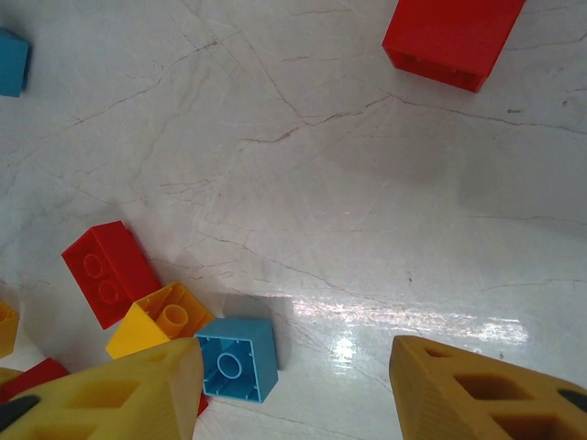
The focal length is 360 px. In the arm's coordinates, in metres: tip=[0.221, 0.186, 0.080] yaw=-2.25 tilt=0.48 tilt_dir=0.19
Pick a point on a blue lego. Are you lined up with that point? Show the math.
Blue lego: pixel (237, 359)
Where the gripper would land: (354, 278)
Gap right in the picture: about -0.049 m
Gap up in the picture: about -0.038 m
Picture right, in the arm's axes = (cos(yaw), sin(yaw)) = (cos(-2.25), sin(-2.25)) = (-0.628, -0.778)
Picture up, in the arm's axes = (-sin(yaw), cos(yaw)) = (0.778, -0.628)
Move = gap right * picture right + gap up * picture up = -0.049 * (-0.628, -0.778) + (-0.038) * (0.778, -0.628) = (0.001, 0.062) m
New position = tip + move = (0.221, 0.186) + (0.001, 0.062) = (0.222, 0.248) m
Length of the move = sqrt(0.001^2 + 0.062^2) = 0.062 m
Lined up (within 0.02 m)? 0.062 >= 0.02, so no
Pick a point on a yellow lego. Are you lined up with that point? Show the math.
Yellow lego: pixel (160, 321)
Where the gripper would land: (354, 278)
Gap right in the picture: about -0.089 m
Gap up in the picture: about -0.025 m
Picture right, in the arm's axes = (cos(yaw), sin(yaw)) = (cos(-2.25), sin(-2.25)) = (-0.628, -0.778)
Picture up, in the arm's axes = (-sin(yaw), cos(yaw)) = (0.778, -0.628)
Move = gap right * picture right + gap up * picture up = -0.089 * (-0.628, -0.778) + (-0.025) * (0.778, -0.628) = (0.036, 0.085) m
New position = tip + move = (0.221, 0.186) + (0.036, 0.085) = (0.257, 0.271) m
Length of the move = sqrt(0.036^2 + 0.085^2) = 0.092 m
Lined up (within 0.02 m)? 0.092 >= 0.02, so no
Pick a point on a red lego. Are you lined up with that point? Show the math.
Red lego: pixel (110, 272)
Where the gripper would land: (354, 278)
Gap right in the picture: about -0.124 m
Gap up in the picture: about -0.005 m
Picture right, in the arm's axes = (cos(yaw), sin(yaw)) = (cos(-2.25), sin(-2.25)) = (-0.628, -0.778)
Picture up, in the arm's axes = (-sin(yaw), cos(yaw)) = (0.778, -0.628)
Move = gap right * picture right + gap up * picture up = -0.124 * (-0.628, -0.778) + (-0.005) * (0.778, -0.628) = (0.074, 0.100) m
New position = tip + move = (0.221, 0.186) + (0.074, 0.100) = (0.295, 0.286) m
Length of the move = sqrt(0.074^2 + 0.100^2) = 0.124 m
Lined up (within 0.02 m)? 0.124 >= 0.02, so no
